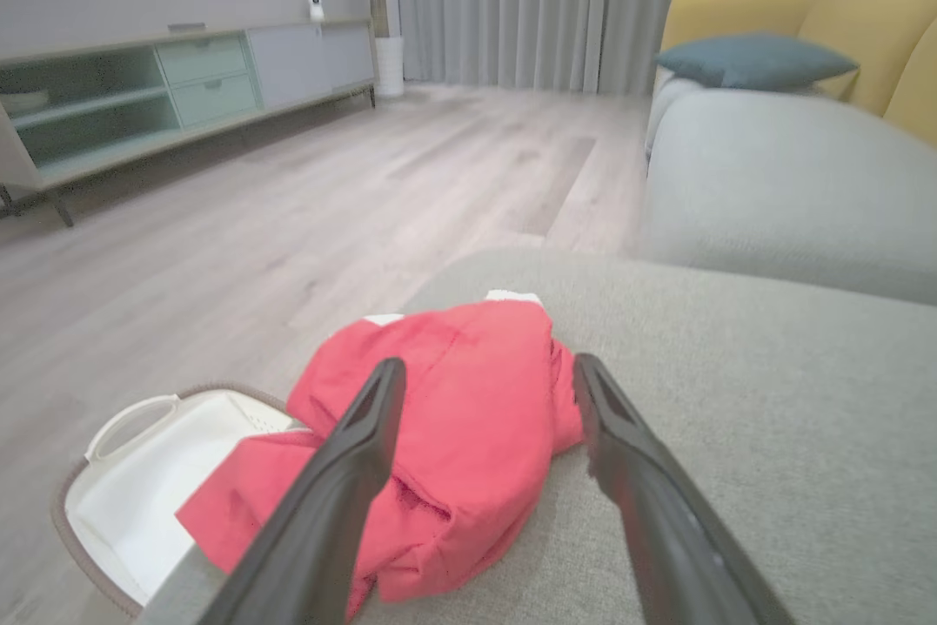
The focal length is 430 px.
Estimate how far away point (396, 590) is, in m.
0.16
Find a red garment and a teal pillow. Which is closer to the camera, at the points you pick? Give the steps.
Red garment: at (488, 414), depth ≈ 20.4 cm
Teal pillow: at (762, 62), depth ≈ 127.4 cm
Compare the depths: 20.4 < 127.4
Closer: red garment
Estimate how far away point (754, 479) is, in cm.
20.7
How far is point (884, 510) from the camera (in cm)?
19.0
